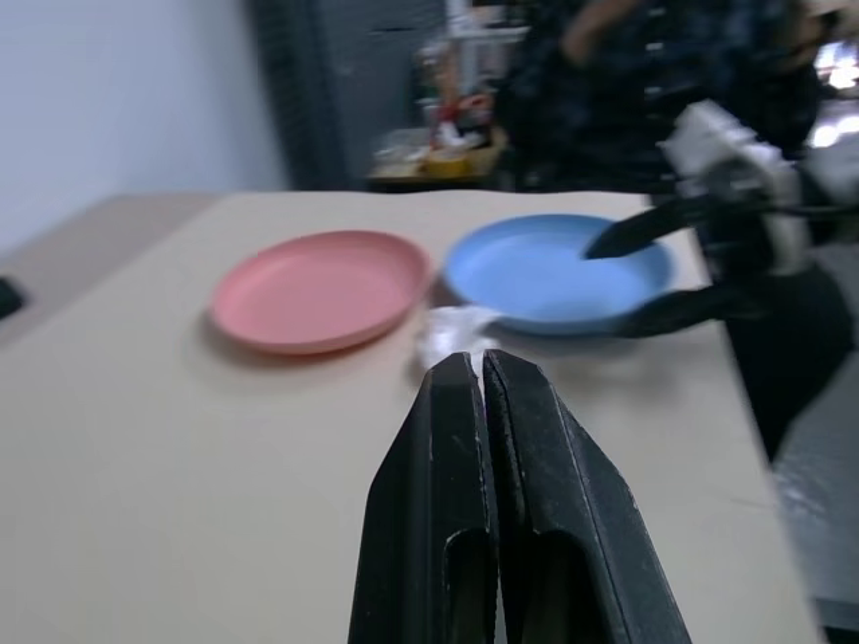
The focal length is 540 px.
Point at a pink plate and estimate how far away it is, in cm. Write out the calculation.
Pixel: (317, 294)
Endpoints: (211, 314), (430, 272)
Span in pixels = √((430 − 211)² + (314 − 272)²) = 223 px
Physical span ≈ 18.5 cm
Depth = focal length × physical span / span in pixels = 540 × 18.5 / 223 = 44.8 cm
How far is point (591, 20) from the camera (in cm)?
90.0
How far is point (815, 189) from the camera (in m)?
0.294
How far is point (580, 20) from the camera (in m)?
0.907
